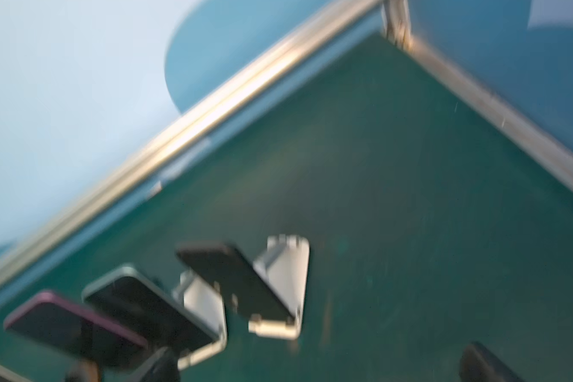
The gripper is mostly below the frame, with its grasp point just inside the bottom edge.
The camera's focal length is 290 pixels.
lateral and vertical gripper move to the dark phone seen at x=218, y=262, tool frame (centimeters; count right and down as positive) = (-9.0, 8.0)
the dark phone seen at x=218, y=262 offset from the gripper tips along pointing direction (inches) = 6.4
